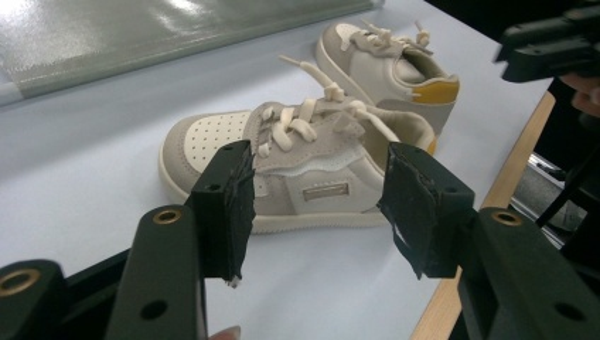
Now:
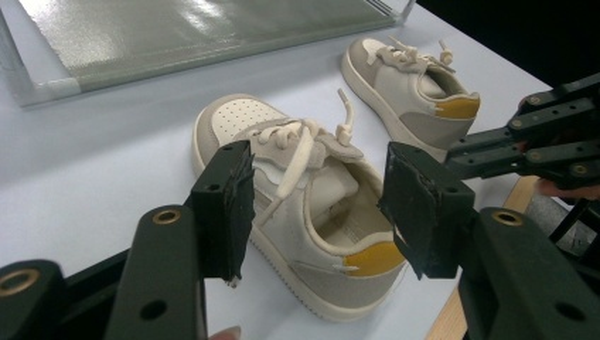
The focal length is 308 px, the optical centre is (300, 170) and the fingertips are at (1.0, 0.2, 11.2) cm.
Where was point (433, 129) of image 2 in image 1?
[412, 116]
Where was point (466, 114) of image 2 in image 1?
[445, 98]
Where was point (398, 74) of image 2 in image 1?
[373, 59]
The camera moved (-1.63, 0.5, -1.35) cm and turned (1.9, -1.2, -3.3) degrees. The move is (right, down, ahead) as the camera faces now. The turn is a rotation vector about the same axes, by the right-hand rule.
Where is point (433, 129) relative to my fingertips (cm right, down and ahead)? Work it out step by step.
In image 1: (412, 116)
Lens distortion: small
Corrected for the turn = (412, 116) rotated by (-1.9, 1.2, 3.3) degrees = (421, 133)
Shift in x = 421 − 433 = -12 px
Pixels from centre = 421 − 300 = 121 px
Depth = (focal length × move right − pixels from centre × move ahead) / shift = (308 × (-1.63) − 121 × (-1.35)) / (-12) = (-502.04 − (-163.35)) / (-12) = -338.69 / (-12) = 28.2 cm
Right of the camera = (x − centre x) × depth / focal length = (433 − 300) × 28.2 / 308 = 12.2 cm
Down from the camera = (y − centre y) × depth / focal length = (129 − 170) × 28.2 / 308 = -3.8 cm
From the fingertips = (right, down, depth) − fingertips = (12.2, -3.8, 28.2) − (1.0, 0.2, 11.2) = (11.2, -4.0, 17.0) cm
Between the fingers? no
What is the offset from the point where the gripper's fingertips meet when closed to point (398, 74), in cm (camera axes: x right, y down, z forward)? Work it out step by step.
In image 1: (373, 59)
Lens distortion: small
Corrected for the turn = (373, 59) rotated by (-1.9, 1.2, 3.3) degrees = (385, 74)
Shift in x = 385 − 398 = -13 px
Pixels from centre = 385 − 300 = 85 px
Depth = (focal length × move right − pixels from centre × move ahead) / shift = (308 × (-1.63) − 85 × (-1.35)) / (-13) = (-502.04 − (-114.75)) / (-13) = -387.29 / (-13) = 29.8 cm
Right of the camera = (x − centre x) × depth / focal length = (398 − 300) × 29.8 / 308 = 9.5 cm
Down from the camera = (y − centre y) × depth / focal length = (74 − 170) × 29.8 / 308 = -9.3 cm
From the fingertips = (right, down, depth) − fingertips = (9.5, -9.3, 29.8) − (1.0, 0.2, 11.2) = (8.5, -9.5, 18.6) cm
Between the fingers? no
